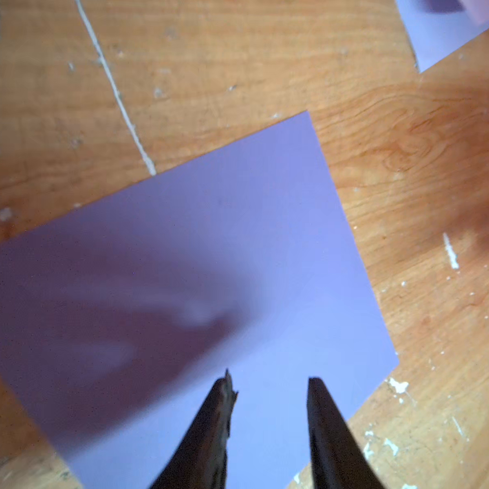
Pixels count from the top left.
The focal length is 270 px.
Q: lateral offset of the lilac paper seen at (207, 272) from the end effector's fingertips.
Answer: left: 2.5 centimetres
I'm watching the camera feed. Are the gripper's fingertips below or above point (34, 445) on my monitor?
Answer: above
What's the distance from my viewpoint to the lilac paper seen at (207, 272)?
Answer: approx. 11.4 centimetres
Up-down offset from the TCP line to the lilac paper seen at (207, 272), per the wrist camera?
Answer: up: 2.4 centimetres
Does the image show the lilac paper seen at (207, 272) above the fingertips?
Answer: yes
